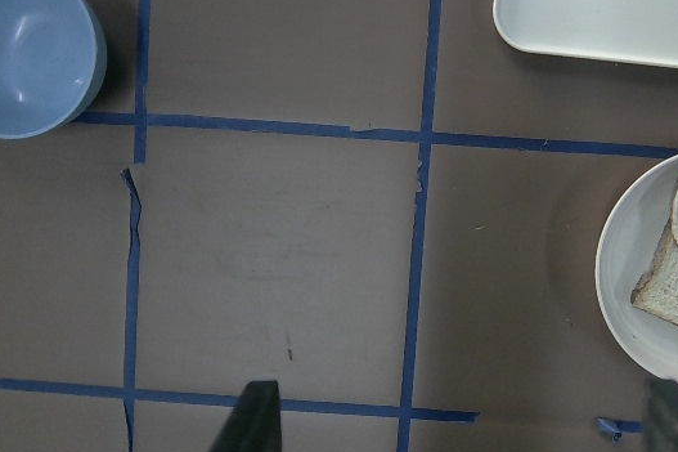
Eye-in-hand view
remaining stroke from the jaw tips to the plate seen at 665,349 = 33 cm
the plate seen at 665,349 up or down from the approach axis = down
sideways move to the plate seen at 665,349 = right 20 cm
